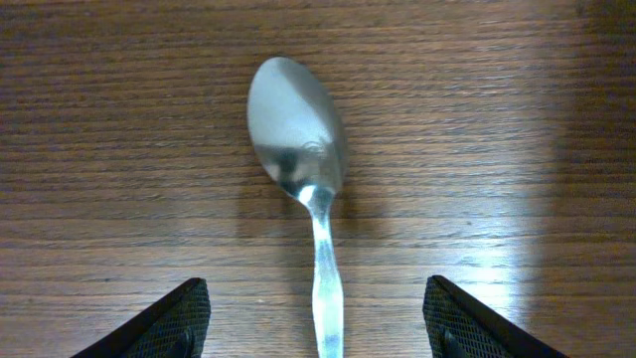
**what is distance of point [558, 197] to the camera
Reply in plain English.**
Maybe 10.5 cm.

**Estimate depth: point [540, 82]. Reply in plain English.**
9.5 cm, roughly.

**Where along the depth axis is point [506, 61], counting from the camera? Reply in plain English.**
Around 9.3 cm.

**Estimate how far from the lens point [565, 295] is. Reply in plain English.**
It's about 11.5 cm away.

